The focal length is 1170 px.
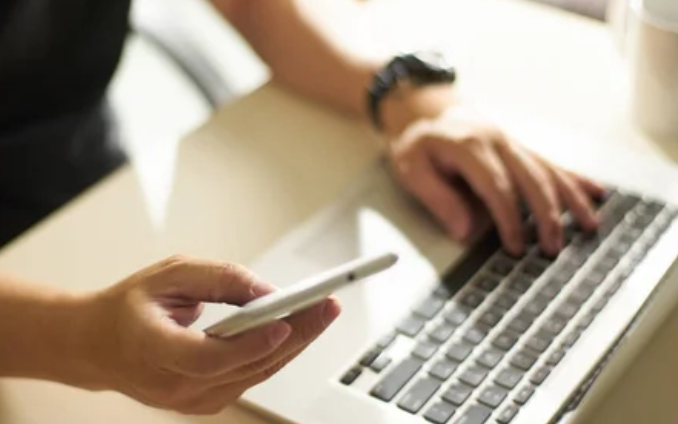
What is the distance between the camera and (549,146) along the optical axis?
1005mm

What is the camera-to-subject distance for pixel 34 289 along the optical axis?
0.80m

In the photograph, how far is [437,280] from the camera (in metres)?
0.88

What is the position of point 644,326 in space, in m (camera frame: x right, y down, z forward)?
(0.21, 0.08, 0.81)

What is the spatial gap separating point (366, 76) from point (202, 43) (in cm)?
38

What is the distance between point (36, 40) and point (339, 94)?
0.32 metres

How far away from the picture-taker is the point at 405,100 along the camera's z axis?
106 centimetres

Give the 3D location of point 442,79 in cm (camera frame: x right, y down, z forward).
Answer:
(9, -12, 107)

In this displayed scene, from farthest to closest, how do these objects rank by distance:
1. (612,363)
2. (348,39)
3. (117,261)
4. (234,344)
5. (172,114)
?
(172,114), (348,39), (117,261), (612,363), (234,344)

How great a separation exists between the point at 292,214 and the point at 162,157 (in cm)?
14

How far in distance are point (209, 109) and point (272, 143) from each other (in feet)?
1.02

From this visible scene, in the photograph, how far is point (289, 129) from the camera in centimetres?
108

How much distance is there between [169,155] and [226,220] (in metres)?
0.11

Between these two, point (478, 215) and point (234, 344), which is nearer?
point (234, 344)

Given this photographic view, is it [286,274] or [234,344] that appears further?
[286,274]

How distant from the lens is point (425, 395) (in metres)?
0.76

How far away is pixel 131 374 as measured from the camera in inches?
27.9

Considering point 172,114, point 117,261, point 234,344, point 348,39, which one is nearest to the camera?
point 234,344

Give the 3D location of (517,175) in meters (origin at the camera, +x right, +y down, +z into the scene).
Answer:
(0.14, -0.03, 0.93)

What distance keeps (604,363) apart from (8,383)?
1.36 feet

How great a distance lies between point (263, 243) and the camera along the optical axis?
0.94 meters

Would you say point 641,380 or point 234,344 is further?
point 641,380

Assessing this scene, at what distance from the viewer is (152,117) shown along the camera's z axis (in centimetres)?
144
